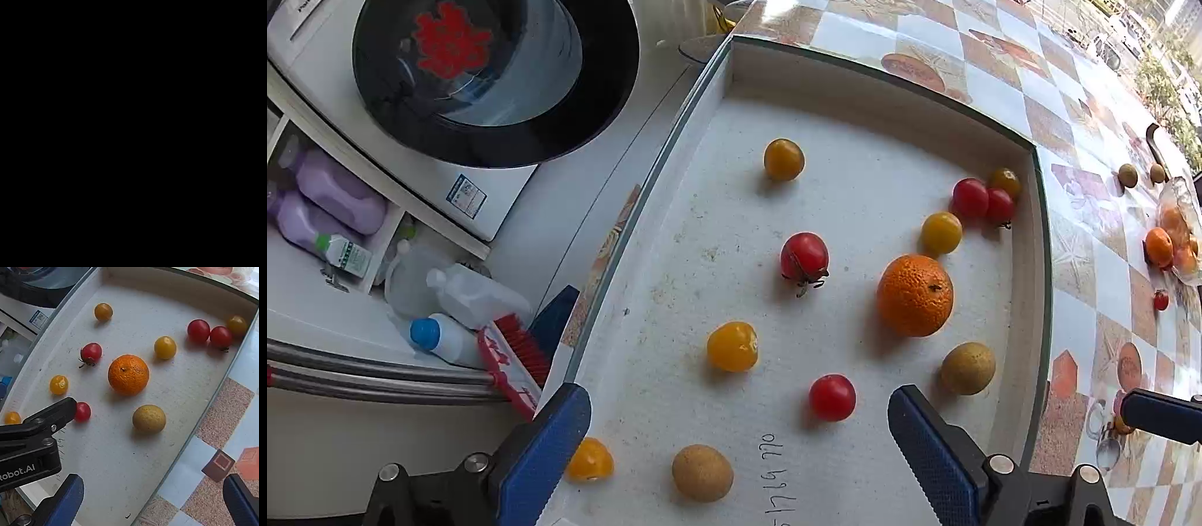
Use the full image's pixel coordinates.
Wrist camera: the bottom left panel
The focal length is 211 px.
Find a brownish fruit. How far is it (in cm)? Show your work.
Position in the image: (148, 418)
Edges: (132, 419), (166, 419)
Apparent size = 166 - 132 = 34 px
True size ≈ 2.9 cm
Distance from the camera = focal length * true size / apparent size = 211 * 2.9 / 34 = 18.0 cm
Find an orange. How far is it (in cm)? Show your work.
Position in the image: (128, 375)
Edges: (113, 360), (143, 389)
Apparent size = sqrt((143 - 113)^2 + (389 - 360)^2) = 42 px
True size ≈ 3.7 cm
Distance from the camera = focal length * true size / apparent size = 211 * 3.7 / 42 = 18.6 cm
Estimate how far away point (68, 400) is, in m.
0.153
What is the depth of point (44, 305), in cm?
66.7
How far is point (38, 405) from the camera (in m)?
0.231
